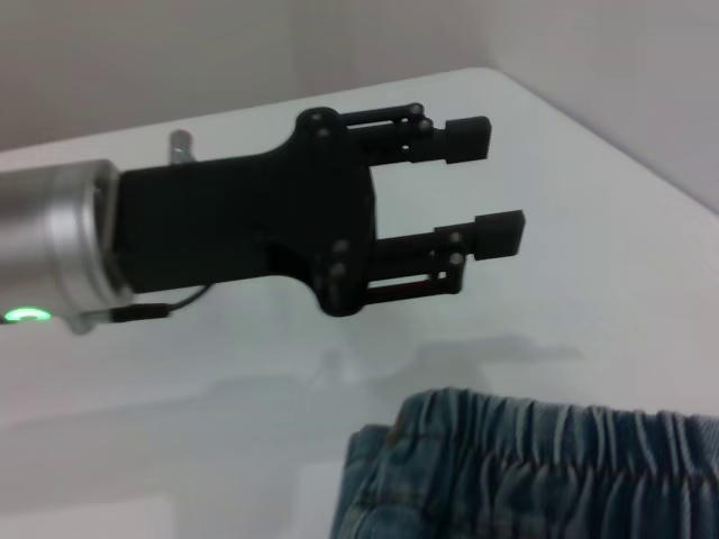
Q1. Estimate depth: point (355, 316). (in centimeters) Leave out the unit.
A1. 41.4

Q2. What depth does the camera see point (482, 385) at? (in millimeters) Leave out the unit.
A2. 362

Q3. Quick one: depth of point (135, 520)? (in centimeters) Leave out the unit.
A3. 31.0

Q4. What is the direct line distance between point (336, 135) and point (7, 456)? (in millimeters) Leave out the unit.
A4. 242

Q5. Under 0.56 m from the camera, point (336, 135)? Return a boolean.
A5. True

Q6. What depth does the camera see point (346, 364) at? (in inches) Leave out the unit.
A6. 15.0

